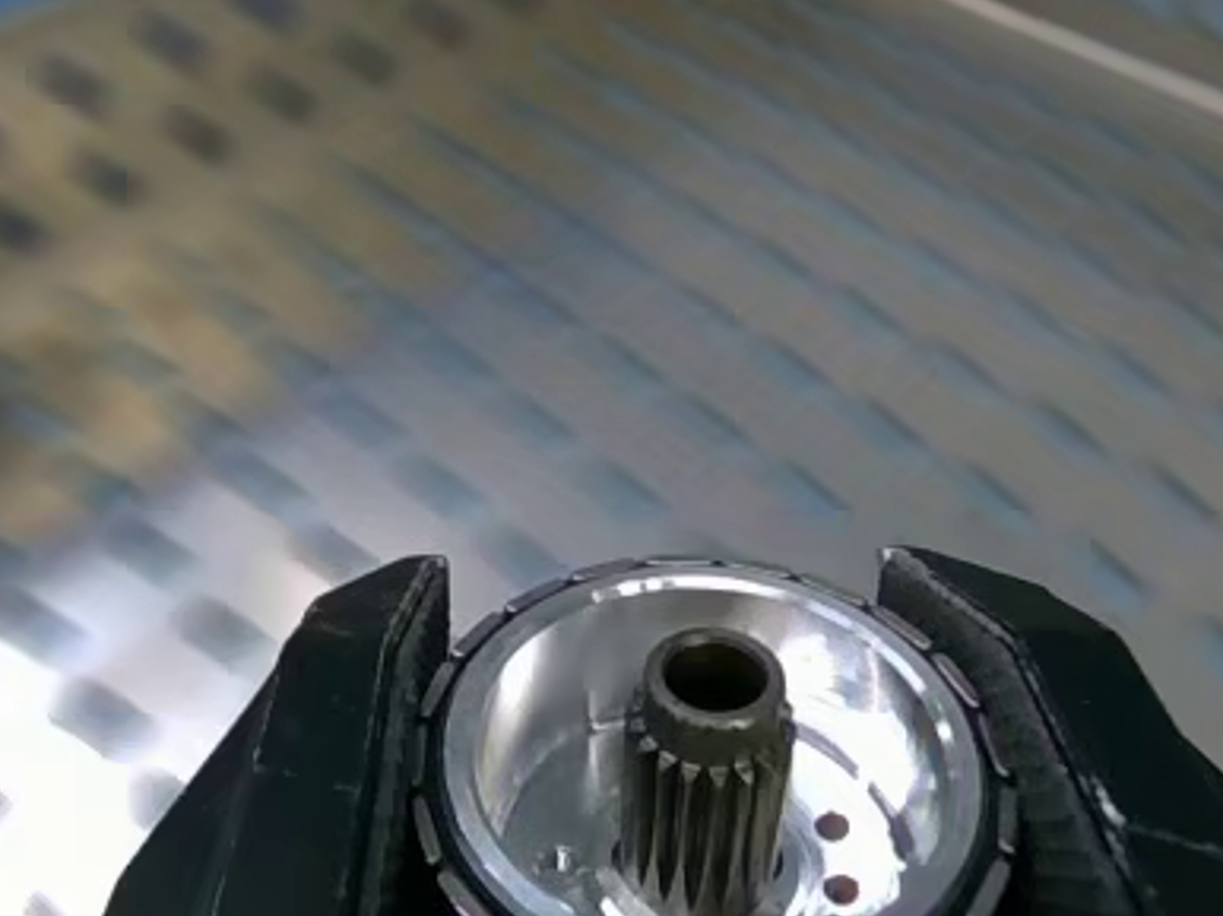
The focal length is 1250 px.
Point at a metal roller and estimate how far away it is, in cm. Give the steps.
Location: (711, 809)
Endpoints: (438, 887), (1002, 887)
Size in pixels = 1002 − 438 = 564 px
True size ≈ 3.1 cm
Distance = focal length × true size / size in pixels = 1250 × 3.1 / 564 = 6.9 cm
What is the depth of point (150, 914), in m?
0.061
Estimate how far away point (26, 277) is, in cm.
16.1
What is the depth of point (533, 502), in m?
0.151
